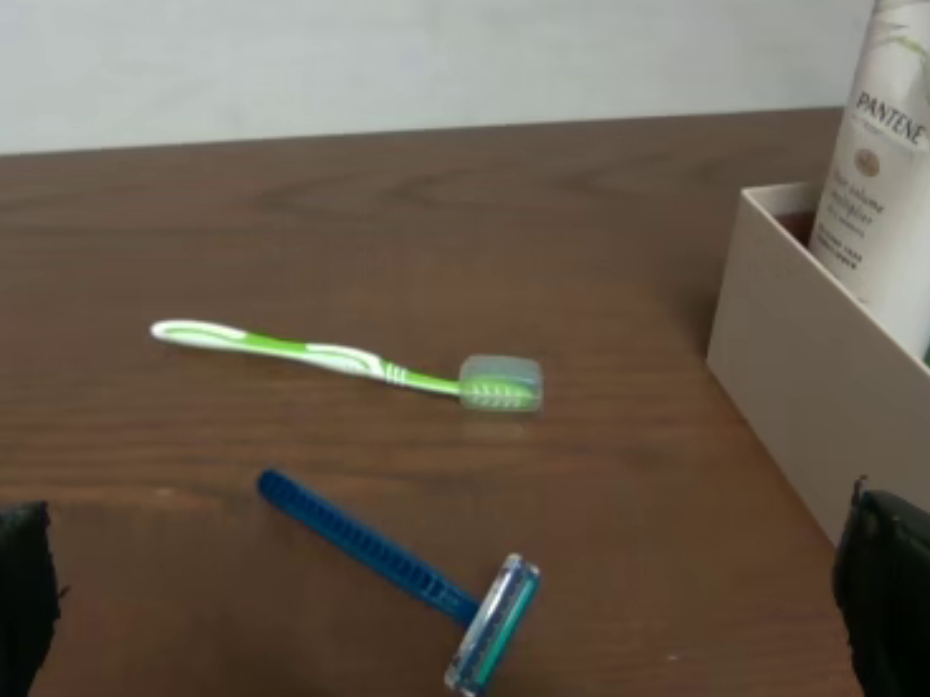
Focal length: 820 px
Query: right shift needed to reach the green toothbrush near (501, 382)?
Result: Yep
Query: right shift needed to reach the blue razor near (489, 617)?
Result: Yep
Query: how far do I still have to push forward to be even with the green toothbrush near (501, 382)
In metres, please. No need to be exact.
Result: 0.22
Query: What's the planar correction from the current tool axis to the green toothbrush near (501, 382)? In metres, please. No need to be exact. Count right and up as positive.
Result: (0.03, -0.14)
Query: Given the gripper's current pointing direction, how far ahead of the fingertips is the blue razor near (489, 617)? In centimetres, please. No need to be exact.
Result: 11
